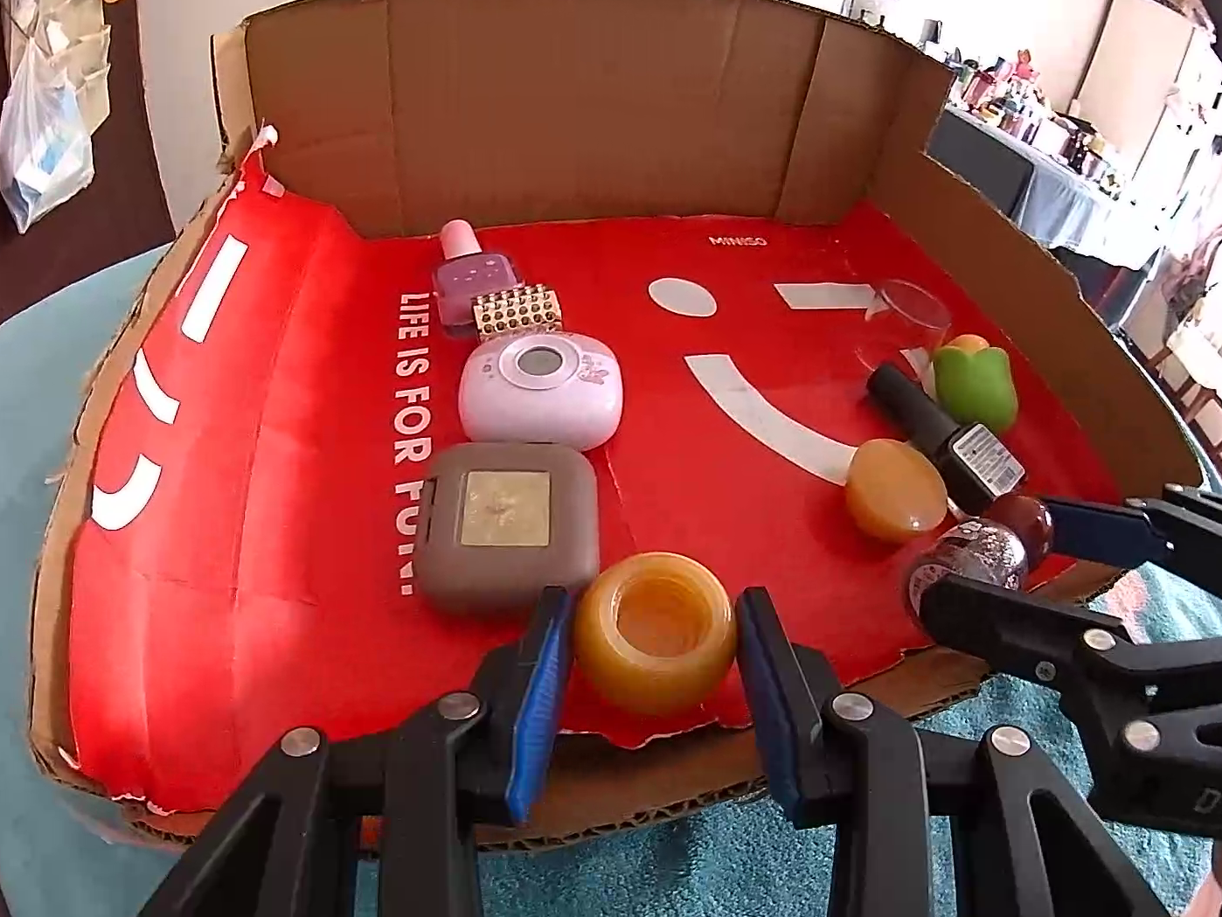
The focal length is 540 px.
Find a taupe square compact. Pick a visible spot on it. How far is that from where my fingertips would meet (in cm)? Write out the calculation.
Where the fingertips would meet: pixel (650, 607), depth ~ 13.1 cm
Taupe square compact: pixel (513, 513), depth ~ 13.1 cm
Forward = object depth - fingertip depth = 13.1 - 13.1 = 0.0 cm
Right of the fingertips ~ -3.4 cm
Down from the fingertips ~ -2.3 cm
Distance = sqrt(forward**2 + right**2 + down**2) = sqrt(0.0**2 + (-3.4)**2 + (-2.3)**2) = 4.1 cm
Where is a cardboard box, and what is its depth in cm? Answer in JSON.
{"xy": [420, 103], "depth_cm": 19.1}
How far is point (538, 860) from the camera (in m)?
0.101
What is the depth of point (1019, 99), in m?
1.139
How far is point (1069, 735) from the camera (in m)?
0.133
